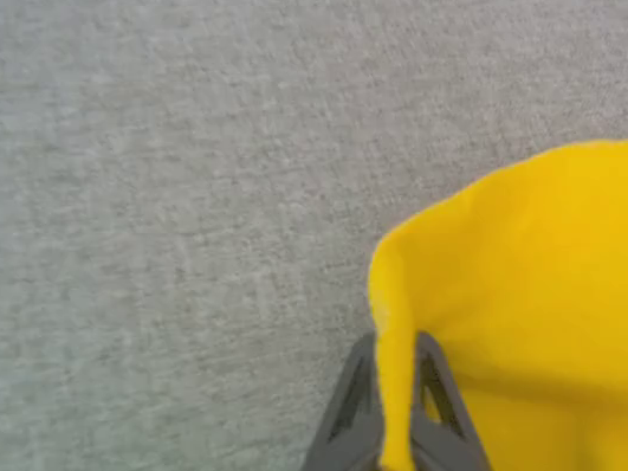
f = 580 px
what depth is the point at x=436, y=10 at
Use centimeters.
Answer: 14.4
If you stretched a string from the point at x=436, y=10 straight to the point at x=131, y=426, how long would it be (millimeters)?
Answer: 114
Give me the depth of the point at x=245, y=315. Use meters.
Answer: 0.105
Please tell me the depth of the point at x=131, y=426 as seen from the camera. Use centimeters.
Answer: 9.6
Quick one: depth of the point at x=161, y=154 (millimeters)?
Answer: 121
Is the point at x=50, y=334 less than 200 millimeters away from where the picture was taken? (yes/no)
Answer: yes
